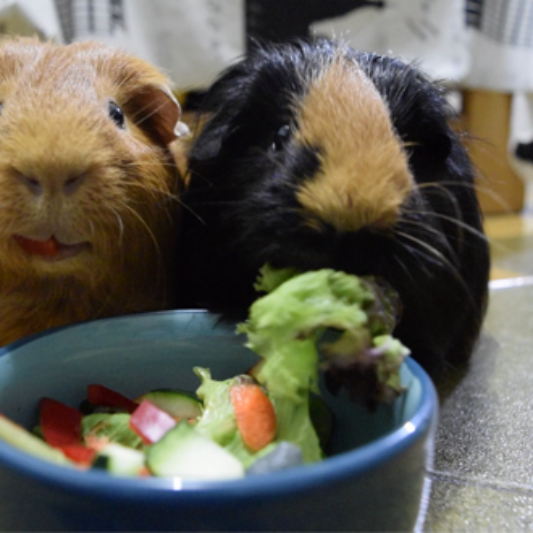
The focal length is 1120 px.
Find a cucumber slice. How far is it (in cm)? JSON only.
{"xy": [191, 456], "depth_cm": 32.1}
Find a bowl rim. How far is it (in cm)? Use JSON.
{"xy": [209, 486], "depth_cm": 28.2}
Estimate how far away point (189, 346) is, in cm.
40.4
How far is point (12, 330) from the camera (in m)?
0.421
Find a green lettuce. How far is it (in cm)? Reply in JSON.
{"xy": [327, 335], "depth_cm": 36.8}
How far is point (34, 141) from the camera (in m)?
0.367
